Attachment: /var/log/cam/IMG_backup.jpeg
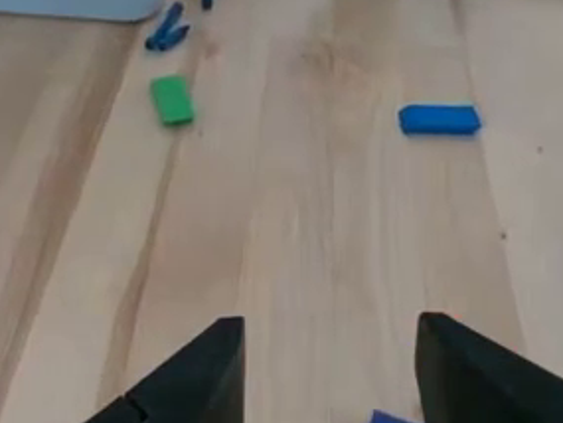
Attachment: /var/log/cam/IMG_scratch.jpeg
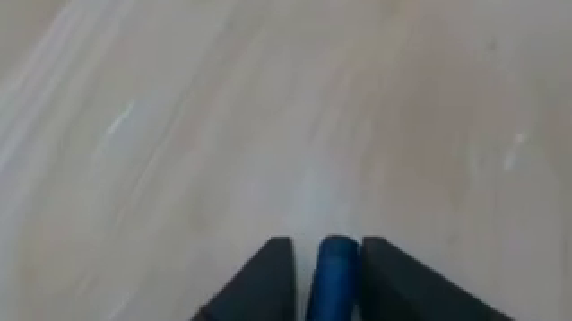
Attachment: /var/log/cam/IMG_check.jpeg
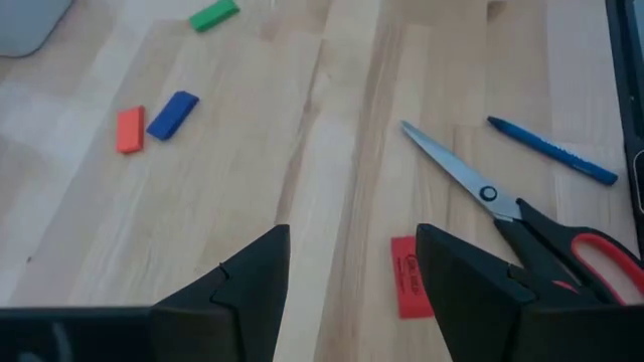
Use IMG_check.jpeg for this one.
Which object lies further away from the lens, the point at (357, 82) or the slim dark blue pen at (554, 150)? The point at (357, 82)
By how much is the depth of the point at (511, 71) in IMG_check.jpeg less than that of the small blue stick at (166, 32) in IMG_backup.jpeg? 7.7 inches
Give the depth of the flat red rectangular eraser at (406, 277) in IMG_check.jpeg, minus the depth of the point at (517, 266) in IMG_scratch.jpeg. 3.8 inches
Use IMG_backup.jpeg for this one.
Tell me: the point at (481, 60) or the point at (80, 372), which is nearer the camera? The point at (80, 372)
